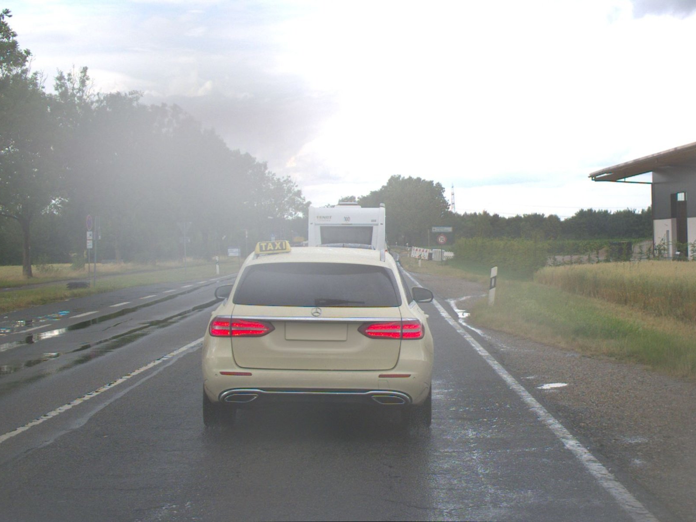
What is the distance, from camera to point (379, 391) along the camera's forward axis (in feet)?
35.6

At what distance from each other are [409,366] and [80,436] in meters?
2.70

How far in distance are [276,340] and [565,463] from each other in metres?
2.28

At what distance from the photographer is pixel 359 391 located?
10819mm

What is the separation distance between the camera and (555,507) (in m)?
8.74

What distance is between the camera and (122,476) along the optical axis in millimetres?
9744

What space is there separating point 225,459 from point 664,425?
14.7ft

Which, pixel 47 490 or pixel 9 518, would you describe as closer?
pixel 9 518

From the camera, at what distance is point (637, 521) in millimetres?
8231

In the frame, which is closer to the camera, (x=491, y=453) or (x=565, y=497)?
(x=565, y=497)

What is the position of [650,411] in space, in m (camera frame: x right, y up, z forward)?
(2.93, -1.44, 14.35)

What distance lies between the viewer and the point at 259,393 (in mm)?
10840

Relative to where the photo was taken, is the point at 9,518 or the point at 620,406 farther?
the point at 620,406

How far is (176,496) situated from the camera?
8934 mm

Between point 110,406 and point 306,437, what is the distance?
321 centimetres

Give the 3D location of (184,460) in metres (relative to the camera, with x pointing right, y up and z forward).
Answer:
(-1.14, -1.38, 10.42)

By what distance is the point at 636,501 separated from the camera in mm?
8784

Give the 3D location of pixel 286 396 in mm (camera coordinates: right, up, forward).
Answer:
(-446, -982, 10867)

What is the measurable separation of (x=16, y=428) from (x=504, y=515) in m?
5.40

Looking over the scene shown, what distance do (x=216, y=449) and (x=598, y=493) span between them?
301 cm

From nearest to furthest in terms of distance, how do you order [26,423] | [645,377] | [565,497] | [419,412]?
[565,497], [419,412], [26,423], [645,377]

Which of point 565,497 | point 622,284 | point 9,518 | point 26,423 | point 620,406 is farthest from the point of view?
point 622,284

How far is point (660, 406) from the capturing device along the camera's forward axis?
579 inches
